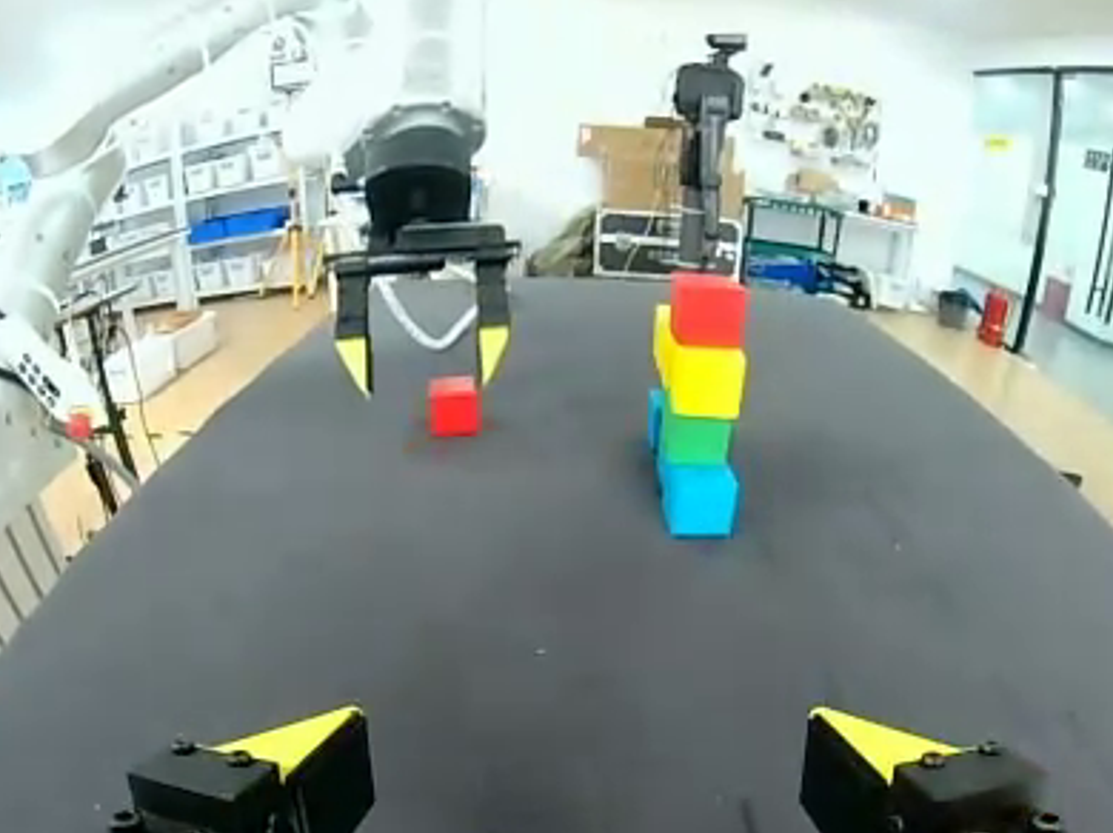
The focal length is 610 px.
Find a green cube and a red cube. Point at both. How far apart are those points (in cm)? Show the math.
Green cube: at (689, 440), depth ≈ 28.8 cm
Red cube: at (709, 300), depth ≈ 26.3 cm
Gap in the image plane ≈ 6.3 cm
Depth gap = 28.8 − 26.3 = 2.5 cm
Distance = √(gap in the image plane² + depth gap²) = √(6.3² + 2.5²) = 6.8 cm
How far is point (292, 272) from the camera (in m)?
3.686
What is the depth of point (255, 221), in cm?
355.9
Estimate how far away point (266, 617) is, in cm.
23.0
